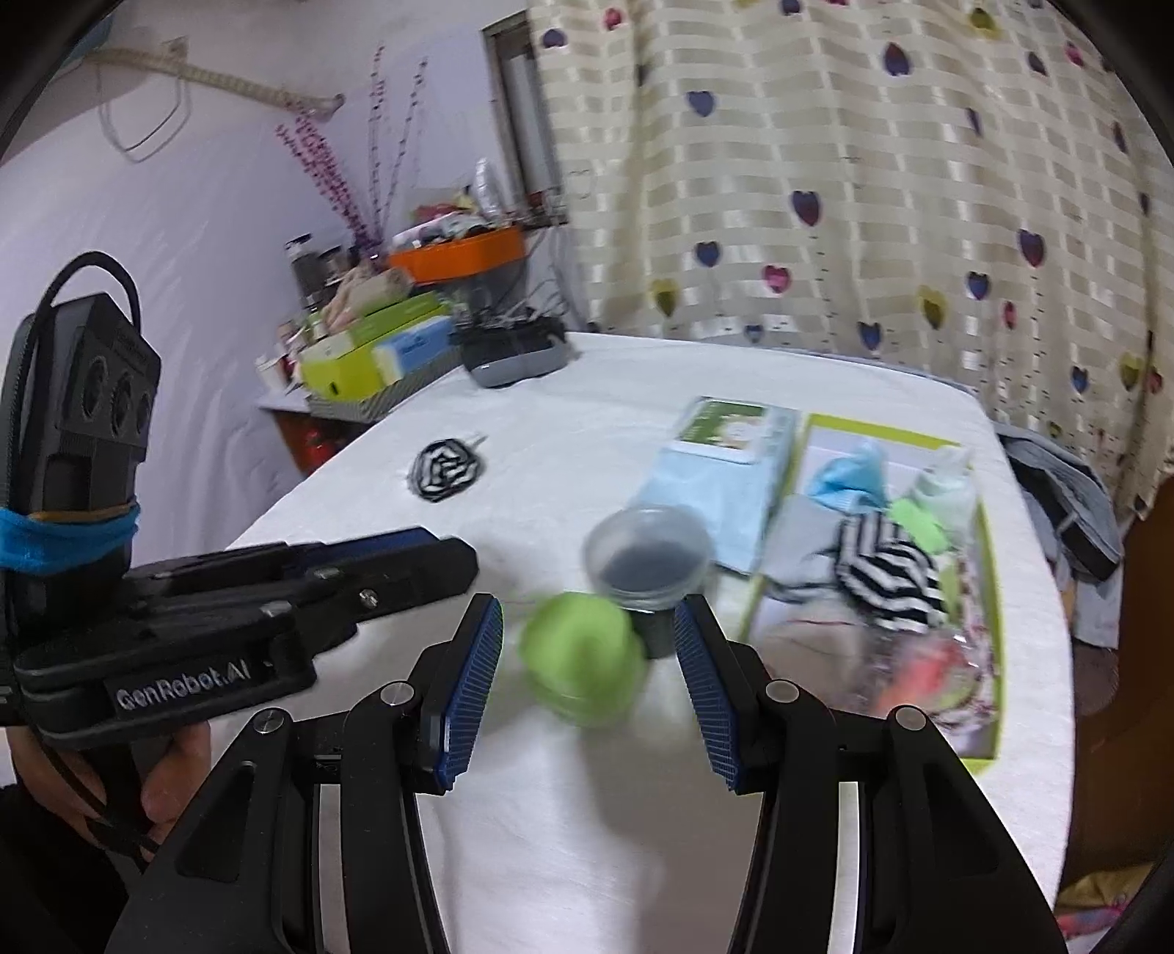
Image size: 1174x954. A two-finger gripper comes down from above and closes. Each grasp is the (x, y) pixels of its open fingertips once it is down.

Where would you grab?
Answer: [[404, 480], [477, 484]]

